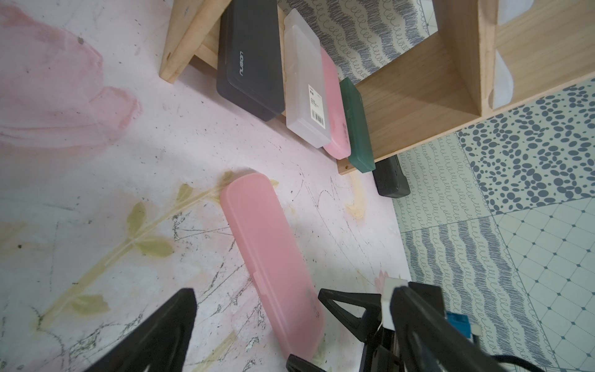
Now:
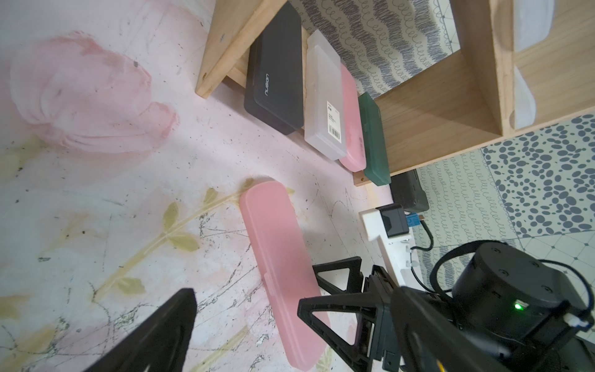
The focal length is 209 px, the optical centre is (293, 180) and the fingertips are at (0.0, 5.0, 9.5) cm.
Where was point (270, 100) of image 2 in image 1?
[246, 81]
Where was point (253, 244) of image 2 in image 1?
[239, 241]
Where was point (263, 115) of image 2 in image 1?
[239, 98]
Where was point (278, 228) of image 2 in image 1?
[264, 223]
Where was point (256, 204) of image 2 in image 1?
[238, 199]
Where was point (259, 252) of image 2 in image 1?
[246, 250]
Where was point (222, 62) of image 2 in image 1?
[188, 38]
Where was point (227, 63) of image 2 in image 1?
[194, 38]
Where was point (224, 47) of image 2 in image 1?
[189, 20]
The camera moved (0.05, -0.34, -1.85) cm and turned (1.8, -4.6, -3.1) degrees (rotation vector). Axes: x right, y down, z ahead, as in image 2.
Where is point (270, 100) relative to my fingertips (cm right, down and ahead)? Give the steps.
In image 1: (246, 81)
Lens distortion: small, but non-square pixels can throw off triangulation
Depth ≈ 21.4 cm
Right of the camera ≈ -2.4 cm
Down from the camera ≈ -7.8 cm
Offset = (right, down, depth) - fingertips = (-2.4, -7.8, 21.4) - (0.0, 5.0, 9.5) = (-2.4, -12.8, 11.9) cm
Between the fingers? no
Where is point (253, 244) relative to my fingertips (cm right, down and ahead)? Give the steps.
In image 1: (239, 241)
Lens distortion: small
Corrected for the turn = (239, 241) rotated by (-1.8, 4.6, 3.1) degrees = (253, 244)
Parallax in x = 253 - 253 = 0 px, too small to triangulate
Depth ≈ 25.2 cm
Right of the camera ≈ -4.8 cm
Down from the camera ≈ 7.2 cm
Offset = (right, down, depth) - fingertips = (-4.8, 7.2, 25.2) - (0.0, 5.0, 9.5) = (-4.8, 2.2, 15.7) cm
Between the fingers? no
